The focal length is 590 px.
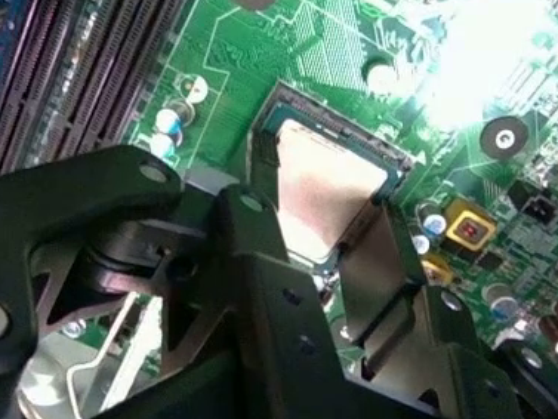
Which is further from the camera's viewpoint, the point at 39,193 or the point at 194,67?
the point at 194,67

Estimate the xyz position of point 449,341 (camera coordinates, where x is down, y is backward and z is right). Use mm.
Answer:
(25, -110, 32)

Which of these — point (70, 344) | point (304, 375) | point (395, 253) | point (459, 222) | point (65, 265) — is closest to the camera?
point (304, 375)

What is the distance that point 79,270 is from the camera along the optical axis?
0.340 feet

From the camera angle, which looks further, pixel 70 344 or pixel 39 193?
pixel 70 344

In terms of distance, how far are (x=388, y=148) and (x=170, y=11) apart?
6.5cm

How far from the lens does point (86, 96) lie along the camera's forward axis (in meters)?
0.148

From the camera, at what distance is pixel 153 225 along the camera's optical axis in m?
0.104

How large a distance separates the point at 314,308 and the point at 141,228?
35mm

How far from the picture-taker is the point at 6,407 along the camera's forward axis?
0.067 metres

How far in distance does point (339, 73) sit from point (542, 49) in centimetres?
4.9

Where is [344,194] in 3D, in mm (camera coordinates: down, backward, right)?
(-4, -157, 17)

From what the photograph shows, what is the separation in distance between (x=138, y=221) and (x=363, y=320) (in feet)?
0.198

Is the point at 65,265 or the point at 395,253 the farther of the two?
the point at 395,253

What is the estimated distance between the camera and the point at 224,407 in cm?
7.4

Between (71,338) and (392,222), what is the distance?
112mm

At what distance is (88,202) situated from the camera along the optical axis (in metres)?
0.094

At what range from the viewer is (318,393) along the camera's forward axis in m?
0.074

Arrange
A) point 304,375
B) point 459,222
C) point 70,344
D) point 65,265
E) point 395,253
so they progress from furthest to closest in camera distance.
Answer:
1. point 70,344
2. point 459,222
3. point 395,253
4. point 65,265
5. point 304,375

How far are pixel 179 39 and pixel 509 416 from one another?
0.110m

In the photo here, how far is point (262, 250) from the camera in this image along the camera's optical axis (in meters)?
0.101

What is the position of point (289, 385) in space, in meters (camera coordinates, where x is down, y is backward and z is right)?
(0.022, -0.073, 0.001)

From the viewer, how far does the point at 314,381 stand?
2.99 inches
